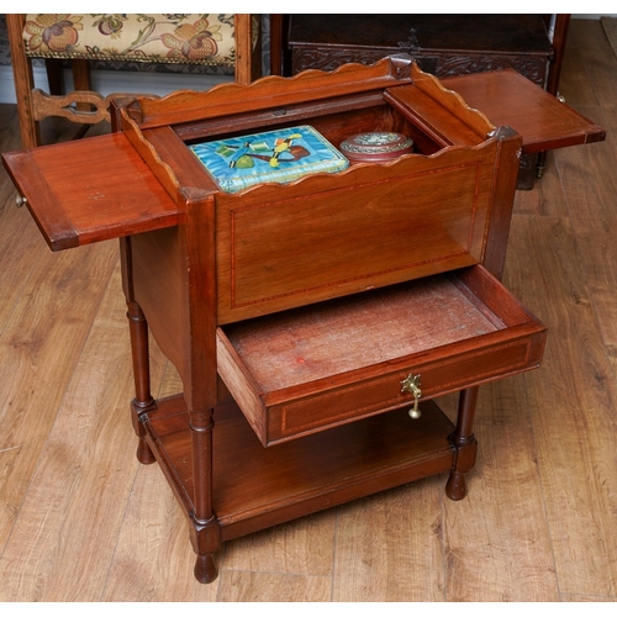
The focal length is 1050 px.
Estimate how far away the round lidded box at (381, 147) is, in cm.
184.1
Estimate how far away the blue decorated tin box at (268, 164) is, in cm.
177.0
